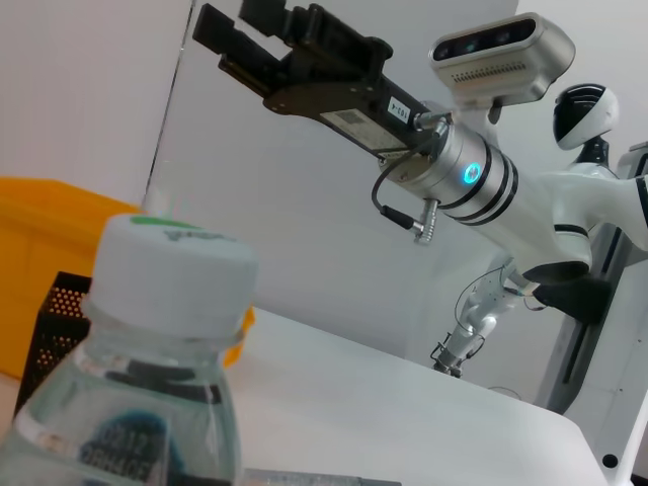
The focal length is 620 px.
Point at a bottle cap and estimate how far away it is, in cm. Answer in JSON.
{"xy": [173, 267], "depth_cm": 11.3}
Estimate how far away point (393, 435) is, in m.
0.513
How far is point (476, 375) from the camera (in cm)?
247.8
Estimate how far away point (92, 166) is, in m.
0.708
